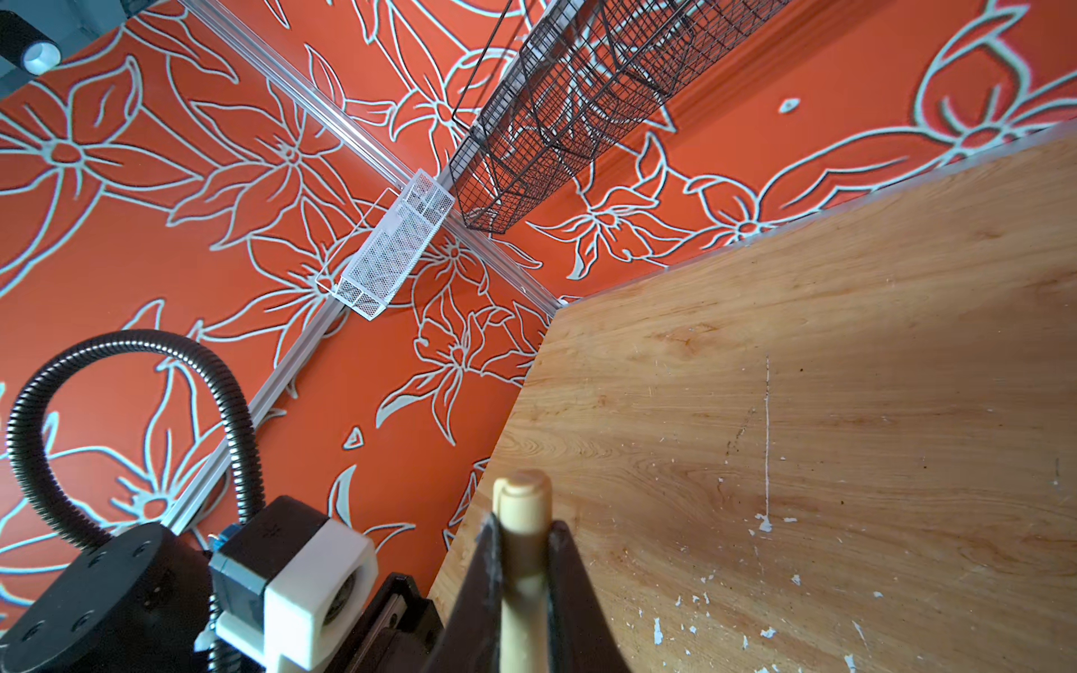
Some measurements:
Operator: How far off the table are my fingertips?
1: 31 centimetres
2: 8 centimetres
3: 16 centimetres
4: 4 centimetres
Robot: 1: 31 centimetres
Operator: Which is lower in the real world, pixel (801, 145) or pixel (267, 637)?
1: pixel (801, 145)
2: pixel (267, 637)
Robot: 1: pixel (801, 145)
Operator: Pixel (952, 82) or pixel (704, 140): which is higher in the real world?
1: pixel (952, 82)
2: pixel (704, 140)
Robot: 2: pixel (704, 140)
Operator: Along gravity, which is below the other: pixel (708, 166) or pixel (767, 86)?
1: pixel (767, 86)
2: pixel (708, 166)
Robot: 2: pixel (708, 166)
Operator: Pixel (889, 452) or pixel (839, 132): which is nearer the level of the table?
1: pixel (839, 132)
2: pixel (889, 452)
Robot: 2: pixel (889, 452)
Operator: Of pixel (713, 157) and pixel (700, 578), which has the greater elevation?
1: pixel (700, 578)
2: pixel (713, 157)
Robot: 2: pixel (713, 157)
